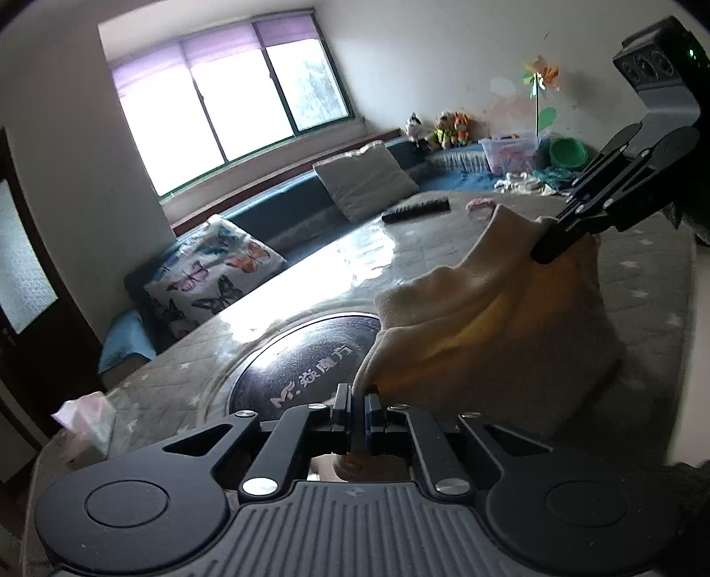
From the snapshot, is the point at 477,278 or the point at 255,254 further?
the point at 255,254

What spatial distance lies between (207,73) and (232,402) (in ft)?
9.83

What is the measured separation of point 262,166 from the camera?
2.52m

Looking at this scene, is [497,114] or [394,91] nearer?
[497,114]

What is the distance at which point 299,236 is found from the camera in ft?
6.71

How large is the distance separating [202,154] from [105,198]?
112.4 centimetres

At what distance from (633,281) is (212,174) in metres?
2.75

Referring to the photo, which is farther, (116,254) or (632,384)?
(116,254)

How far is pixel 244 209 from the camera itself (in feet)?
6.08

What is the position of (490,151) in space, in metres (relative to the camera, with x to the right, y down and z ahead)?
(0.855, -1.048, 1.837)

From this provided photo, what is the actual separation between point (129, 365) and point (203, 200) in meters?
1.70

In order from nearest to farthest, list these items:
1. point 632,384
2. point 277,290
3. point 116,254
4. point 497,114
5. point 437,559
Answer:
1. point 437,559
2. point 632,384
3. point 277,290
4. point 116,254
5. point 497,114

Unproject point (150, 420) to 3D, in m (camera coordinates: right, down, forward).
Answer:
(-0.304, 0.158, 0.398)

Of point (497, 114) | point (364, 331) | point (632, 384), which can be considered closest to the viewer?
point (632, 384)

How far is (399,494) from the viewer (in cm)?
6.0

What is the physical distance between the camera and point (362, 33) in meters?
2.17

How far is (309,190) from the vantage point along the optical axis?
2.04m

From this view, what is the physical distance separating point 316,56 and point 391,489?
3.66 metres

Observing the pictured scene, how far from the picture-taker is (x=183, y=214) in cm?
223.3

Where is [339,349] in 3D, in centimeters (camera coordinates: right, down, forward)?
(-2.3, 4.4, 40.9)

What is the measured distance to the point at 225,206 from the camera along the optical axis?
84.04 inches

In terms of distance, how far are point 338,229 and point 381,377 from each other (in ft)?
6.41

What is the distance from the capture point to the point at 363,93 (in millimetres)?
2706
